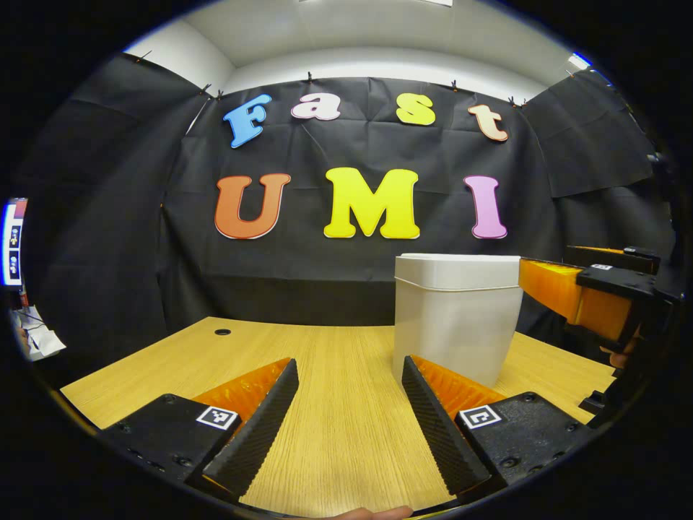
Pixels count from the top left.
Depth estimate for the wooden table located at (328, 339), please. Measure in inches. approx. 23.0 in
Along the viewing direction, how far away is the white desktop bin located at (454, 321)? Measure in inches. approx. 10.4 in
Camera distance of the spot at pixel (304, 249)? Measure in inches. approx. 29.6 in
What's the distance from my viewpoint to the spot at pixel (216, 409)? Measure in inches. approx. 2.5 in
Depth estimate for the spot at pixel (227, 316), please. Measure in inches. approx. 29.2 in
